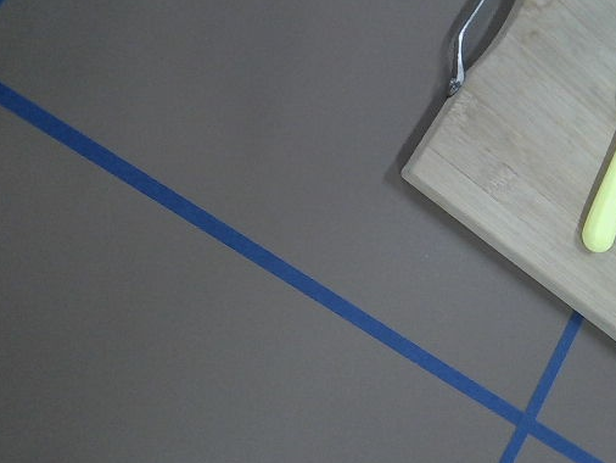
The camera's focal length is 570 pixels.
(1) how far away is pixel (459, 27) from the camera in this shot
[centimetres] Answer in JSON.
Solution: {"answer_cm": 36.1}
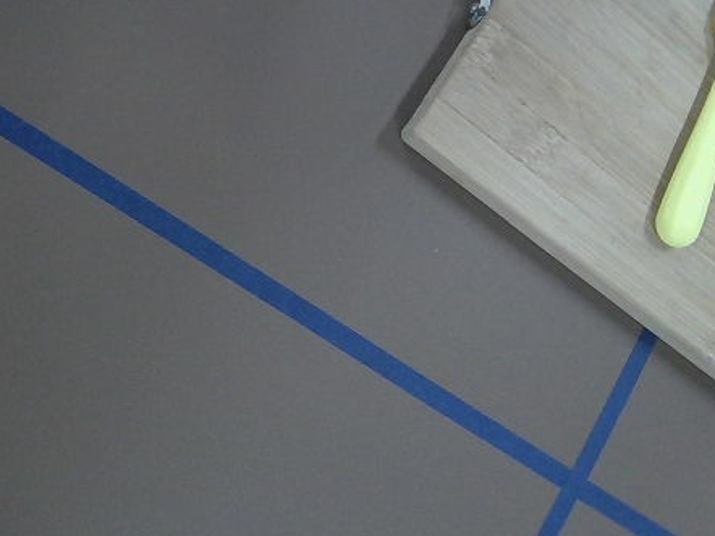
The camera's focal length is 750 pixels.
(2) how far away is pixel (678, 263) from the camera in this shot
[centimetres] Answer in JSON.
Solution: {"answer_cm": 36.4}
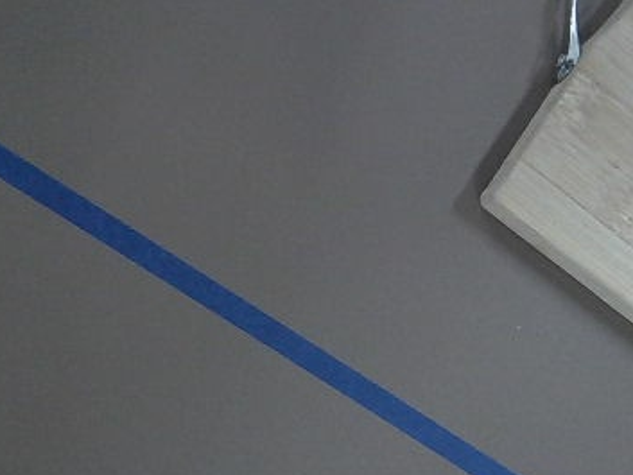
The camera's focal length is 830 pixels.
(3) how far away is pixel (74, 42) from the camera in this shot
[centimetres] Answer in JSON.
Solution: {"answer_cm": 30.9}
